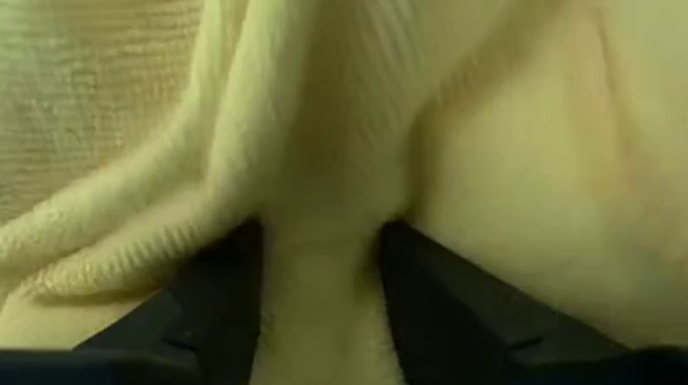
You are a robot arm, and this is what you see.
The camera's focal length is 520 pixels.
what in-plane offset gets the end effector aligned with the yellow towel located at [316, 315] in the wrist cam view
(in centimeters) Left by 0.3 cm, down by 0.7 cm.
